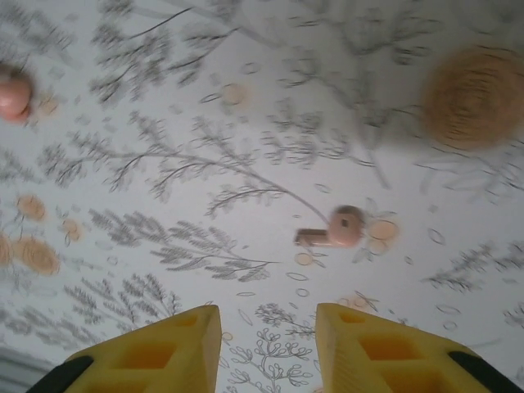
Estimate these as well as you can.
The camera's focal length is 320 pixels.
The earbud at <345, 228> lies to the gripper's right.
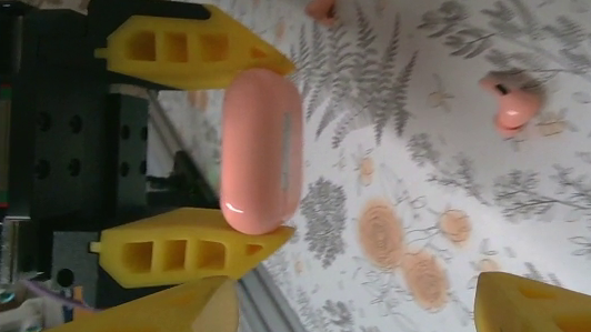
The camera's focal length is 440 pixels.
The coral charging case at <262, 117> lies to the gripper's left.
